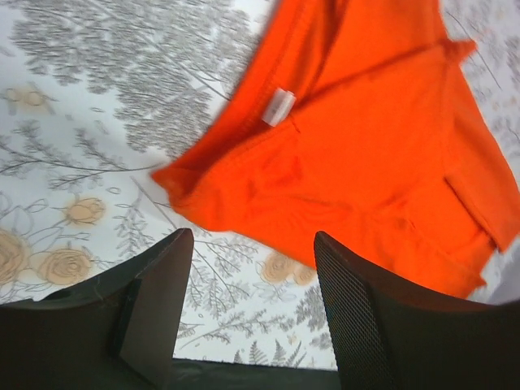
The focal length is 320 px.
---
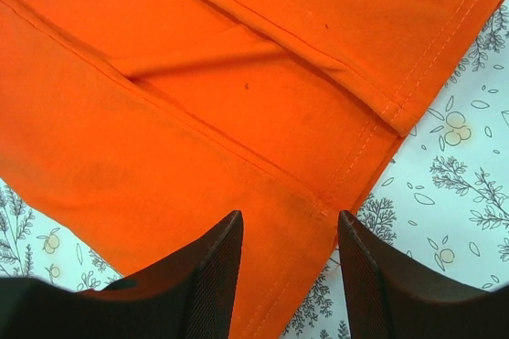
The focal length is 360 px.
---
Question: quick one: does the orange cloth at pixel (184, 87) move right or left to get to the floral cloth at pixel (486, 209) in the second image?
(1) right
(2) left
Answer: 1

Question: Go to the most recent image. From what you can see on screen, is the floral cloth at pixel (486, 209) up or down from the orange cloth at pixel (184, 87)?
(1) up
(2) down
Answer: 2

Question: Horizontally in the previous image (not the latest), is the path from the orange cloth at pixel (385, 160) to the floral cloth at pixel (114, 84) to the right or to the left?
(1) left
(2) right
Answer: 1

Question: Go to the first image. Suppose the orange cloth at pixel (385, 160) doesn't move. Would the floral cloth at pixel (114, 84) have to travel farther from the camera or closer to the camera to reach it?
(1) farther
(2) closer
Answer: 1

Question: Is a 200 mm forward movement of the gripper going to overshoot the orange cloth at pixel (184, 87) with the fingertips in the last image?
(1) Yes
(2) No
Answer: 1

